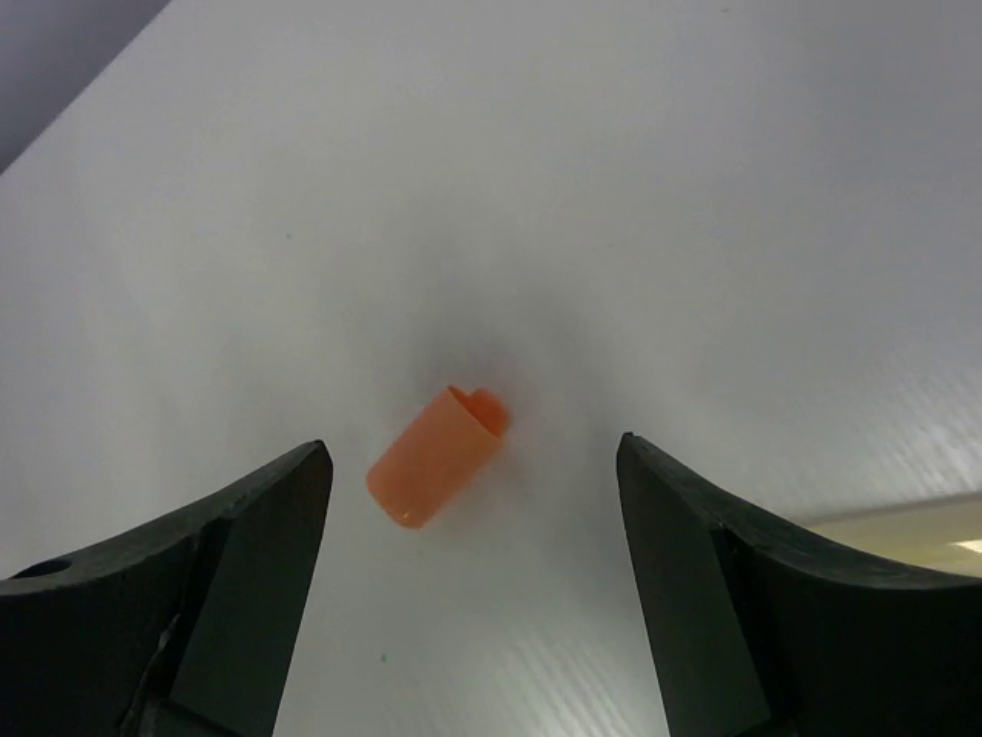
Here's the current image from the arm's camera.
Estimate the distance between the fingertips and the orange block.
Answer: approx. 2.4 cm
